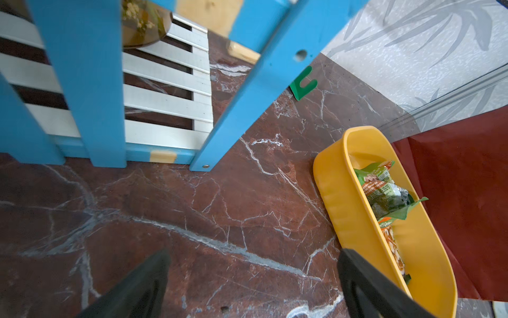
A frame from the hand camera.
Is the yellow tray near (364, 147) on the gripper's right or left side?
Right.
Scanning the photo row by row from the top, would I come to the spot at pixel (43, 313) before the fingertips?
No.
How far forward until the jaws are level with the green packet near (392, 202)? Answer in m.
About 0.139 m.
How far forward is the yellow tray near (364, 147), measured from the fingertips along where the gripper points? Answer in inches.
About 9.0 in.
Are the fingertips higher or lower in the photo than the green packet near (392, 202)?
Lower.
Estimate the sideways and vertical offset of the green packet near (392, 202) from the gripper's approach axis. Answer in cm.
Right by 20.1 cm; down by 8.1 cm.
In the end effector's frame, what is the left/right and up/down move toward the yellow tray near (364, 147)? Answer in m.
Right by 0.199 m; down by 0.040 m.
